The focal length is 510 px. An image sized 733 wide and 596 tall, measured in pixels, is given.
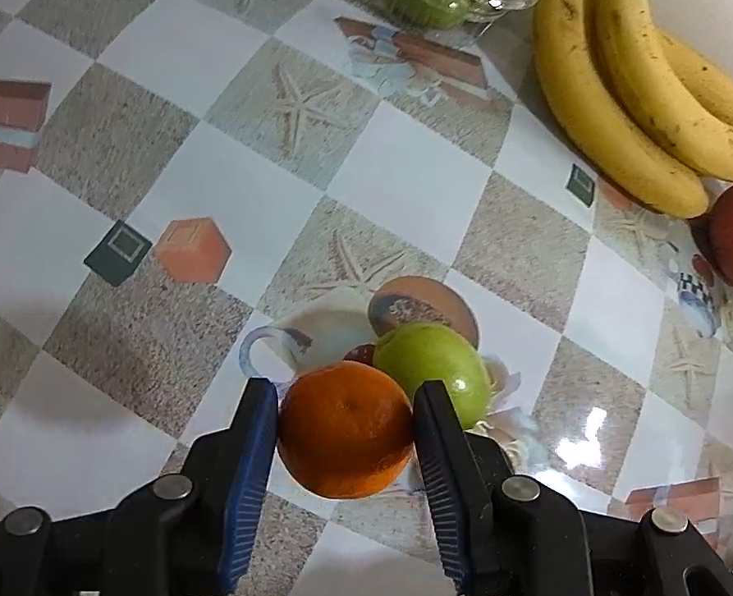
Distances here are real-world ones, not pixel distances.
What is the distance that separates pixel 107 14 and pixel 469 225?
218mm

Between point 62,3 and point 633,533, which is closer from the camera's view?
point 633,533

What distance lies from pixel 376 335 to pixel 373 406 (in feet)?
0.310

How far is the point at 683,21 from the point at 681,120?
0.126 metres

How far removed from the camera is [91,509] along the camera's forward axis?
0.160 m

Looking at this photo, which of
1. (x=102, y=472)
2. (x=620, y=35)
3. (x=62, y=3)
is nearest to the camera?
(x=102, y=472)

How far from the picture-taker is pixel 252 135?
8.51 inches

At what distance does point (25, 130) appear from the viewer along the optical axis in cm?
18.5

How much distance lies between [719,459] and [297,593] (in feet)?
0.859

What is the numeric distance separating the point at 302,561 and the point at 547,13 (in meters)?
0.299

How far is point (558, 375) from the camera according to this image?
0.231m

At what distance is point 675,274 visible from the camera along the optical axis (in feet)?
0.894

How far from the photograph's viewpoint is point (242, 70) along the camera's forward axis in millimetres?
222

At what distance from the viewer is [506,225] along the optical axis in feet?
0.795

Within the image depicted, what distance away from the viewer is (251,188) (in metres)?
0.211

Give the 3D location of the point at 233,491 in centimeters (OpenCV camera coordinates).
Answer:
(-2.1, 3.2, 7.6)

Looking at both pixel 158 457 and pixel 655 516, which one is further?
pixel 158 457

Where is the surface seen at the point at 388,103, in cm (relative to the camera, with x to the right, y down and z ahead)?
(1.2, -9.8, 24.1)

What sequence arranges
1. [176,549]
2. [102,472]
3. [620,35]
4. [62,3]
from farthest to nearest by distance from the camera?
1. [620,35]
2. [62,3]
3. [102,472]
4. [176,549]

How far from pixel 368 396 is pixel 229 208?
0.122 meters

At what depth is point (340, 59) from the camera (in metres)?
0.240

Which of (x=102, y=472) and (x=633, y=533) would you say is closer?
(x=633, y=533)

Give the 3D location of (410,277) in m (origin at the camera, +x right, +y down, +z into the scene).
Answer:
(0.020, -0.009, 0.222)
